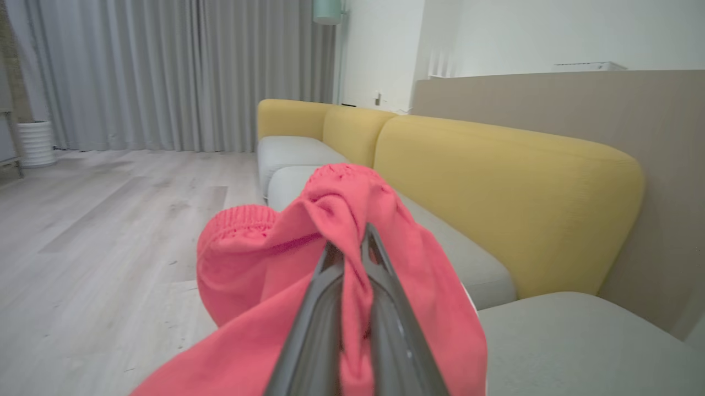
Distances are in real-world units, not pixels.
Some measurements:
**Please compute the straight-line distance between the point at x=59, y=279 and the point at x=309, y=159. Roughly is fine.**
approximately 4 feet

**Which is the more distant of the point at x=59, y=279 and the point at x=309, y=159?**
the point at x=309, y=159

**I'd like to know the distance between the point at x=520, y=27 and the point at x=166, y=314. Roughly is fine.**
approximately 7 feet

